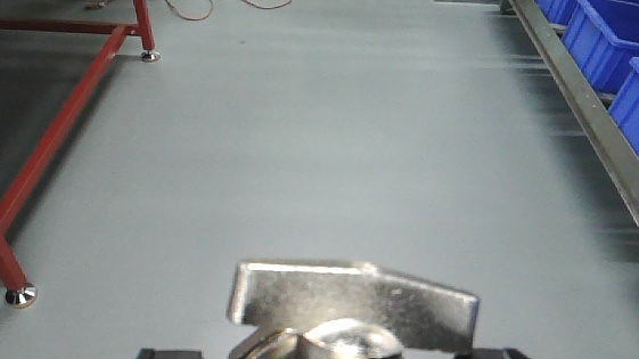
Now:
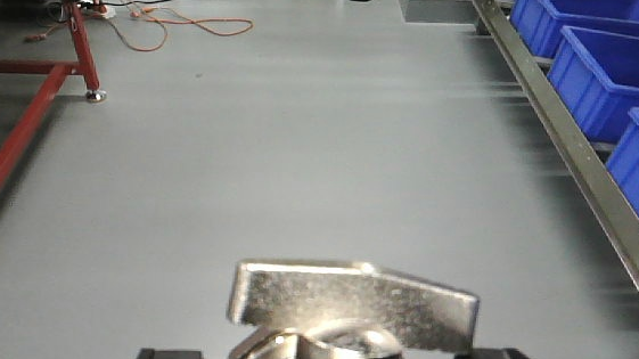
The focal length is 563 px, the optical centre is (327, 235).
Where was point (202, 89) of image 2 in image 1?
[245, 54]
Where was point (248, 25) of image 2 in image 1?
[287, 0]
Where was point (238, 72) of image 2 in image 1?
[278, 40]
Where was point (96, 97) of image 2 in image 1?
[151, 57]
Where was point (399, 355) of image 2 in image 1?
on the gripper
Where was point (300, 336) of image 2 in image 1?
moved
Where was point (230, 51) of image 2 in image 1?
[270, 22]
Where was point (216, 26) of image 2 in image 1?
[258, 1]
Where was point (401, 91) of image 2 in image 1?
[428, 60]
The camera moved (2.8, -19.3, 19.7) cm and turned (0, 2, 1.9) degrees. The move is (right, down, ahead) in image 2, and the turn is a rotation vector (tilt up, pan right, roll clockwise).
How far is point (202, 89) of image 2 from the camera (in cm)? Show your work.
Match in image 1: (245, 54)
Lens distortion: small
With the camera's turn undone = (245, 54) rotated by (0, -2, -1.9) degrees = (219, 56)
Parallax in y = 56 - 89 = -33 px
Pixels from centre = 56 - 235 = -179 px
Depth = (focal length * move down - pixels from centre * move ahead) / parallax = (563 * (-19.3) - (-179) * 19.7) / (-33) = (-10865.9 - (-3526.3)) / (-33) = -7339.6 / (-33) = 222.4 cm
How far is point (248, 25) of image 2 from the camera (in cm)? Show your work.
Match in image 1: (287, 0)
Lens distortion: small
With the camera's turn undone = (287, 0) rotated by (0, -2, -1.9) degrees = (259, 1)
Parallax in y = 1 - 25 = -24 px
Pixels from centre = 1 - 235 = -234 px
Depth = (focal length * move down - pixels from centre * move ahead) / parallax = (563 * (-19.3) - (-234) * 19.7) / (-24) = (-10865.9 - (-4609.8)) / (-24) = -6256.1 / (-24) = 260.7 cm
